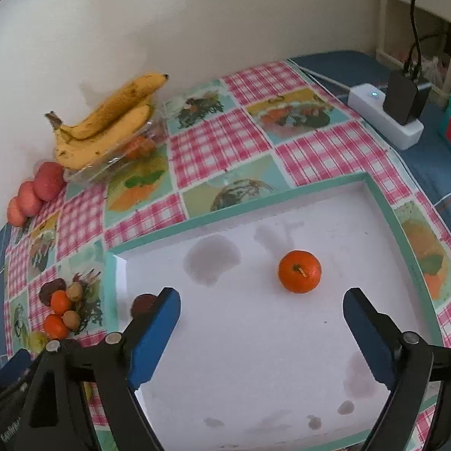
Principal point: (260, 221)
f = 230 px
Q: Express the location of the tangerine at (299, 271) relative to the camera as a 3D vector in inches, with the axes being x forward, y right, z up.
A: 7.2, 1.3, -1.4
